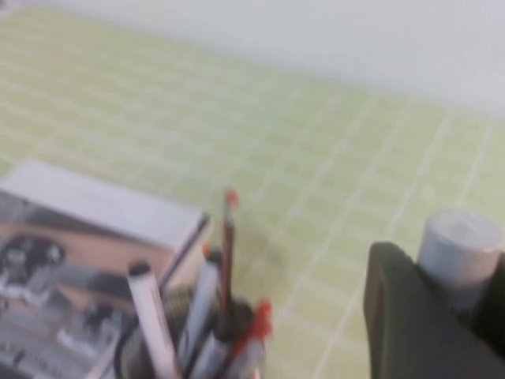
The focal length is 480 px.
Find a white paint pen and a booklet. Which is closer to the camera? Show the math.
White paint pen: at (143, 283), depth ≈ 28.8 cm
Booklet: at (74, 229), depth ≈ 41.2 cm
Depths: 28.8 < 41.2
Answer: white paint pen
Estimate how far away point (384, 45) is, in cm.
58.6
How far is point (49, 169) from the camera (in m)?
0.467
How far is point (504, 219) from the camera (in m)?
0.461
